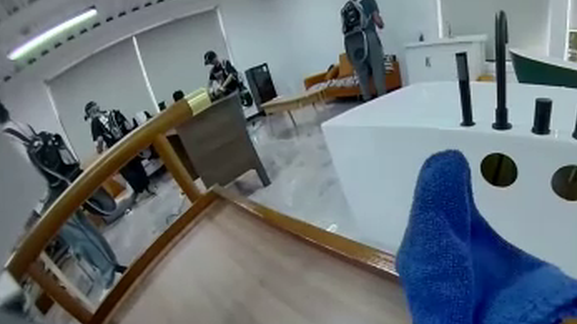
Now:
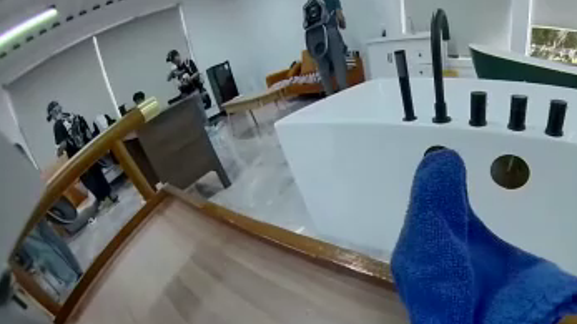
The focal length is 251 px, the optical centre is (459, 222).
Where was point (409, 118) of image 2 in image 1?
[467, 124]
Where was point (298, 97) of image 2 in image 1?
[335, 99]
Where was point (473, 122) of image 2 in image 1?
[536, 129]
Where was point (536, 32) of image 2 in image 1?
[573, 36]
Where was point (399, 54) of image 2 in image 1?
[460, 56]
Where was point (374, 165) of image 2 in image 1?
hidden
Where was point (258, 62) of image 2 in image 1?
[296, 64]
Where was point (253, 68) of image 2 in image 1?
[291, 71]
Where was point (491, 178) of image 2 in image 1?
[551, 189]
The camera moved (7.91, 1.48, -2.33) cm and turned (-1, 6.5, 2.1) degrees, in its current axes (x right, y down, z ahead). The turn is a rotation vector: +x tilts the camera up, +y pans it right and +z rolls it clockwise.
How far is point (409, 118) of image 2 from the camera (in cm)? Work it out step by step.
Same point in image 1: (467, 124)
Lens distortion: too large to triangulate
Estimated depth ≈ 69.2 cm
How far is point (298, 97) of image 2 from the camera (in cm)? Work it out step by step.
Same point in image 1: (335, 99)
Lens distortion: too large to triangulate
Estimated depth ≈ 353.1 cm
